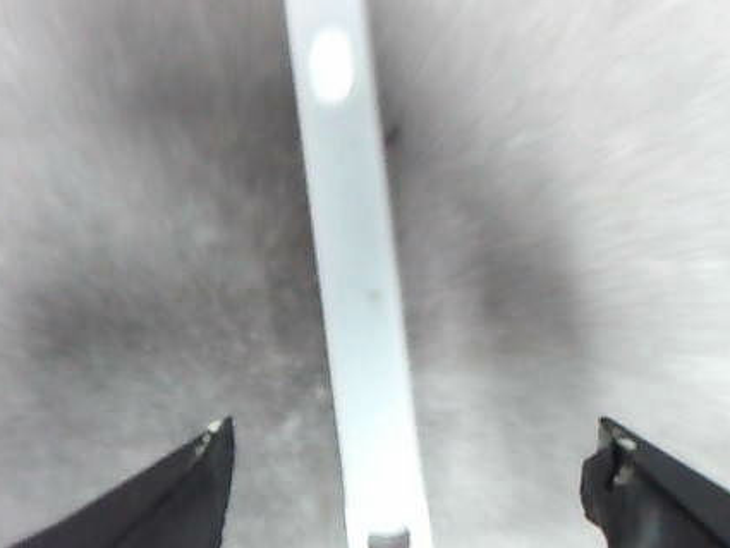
Query: How far is the grey handle near column 359, row 270 from where the picture was taken?
Result: ~19.4 cm
Query: In this image, is pixel column 165, row 224 over 40 cm away from the camera? (yes/no)
Result: No
Query: If you stretched a string from pixel column 165, row 224 straight to the grey handle near column 359, row 270, how long would it be?
Result: ~4.9 cm
Query: What is the distance between the camera and pixel column 176, row 165?
Result: ~19.8 cm
Query: Give me the range from the camera to pixel column 359, row 219.
Result: ~19.6 cm
Query: What's the camera depth reading for pixel column 657, row 152?
Result: ~21.5 cm
Query: Is pixel column 708, row 16 farther from the camera than pixel column 115, row 219, or is it the other way around?
Result: Pixel column 708, row 16
